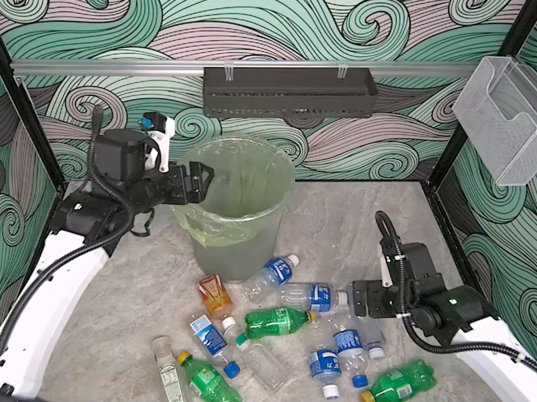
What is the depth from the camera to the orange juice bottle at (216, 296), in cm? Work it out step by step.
Actual size ≈ 11.4 cm
Edges: (203, 275), (228, 317)
Apparent size = sqrt((228 - 203)^2 + (317 - 275)^2) = 49 px
Focal length ≈ 390 px
Depth = focal length * actual size / apparent size = 390 * 11.4 / 49 = 90.7 cm
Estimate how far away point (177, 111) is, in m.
1.086
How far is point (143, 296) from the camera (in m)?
0.988
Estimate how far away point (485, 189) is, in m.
1.043
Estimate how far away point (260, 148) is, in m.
0.927
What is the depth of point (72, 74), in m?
1.005
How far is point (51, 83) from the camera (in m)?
1.019
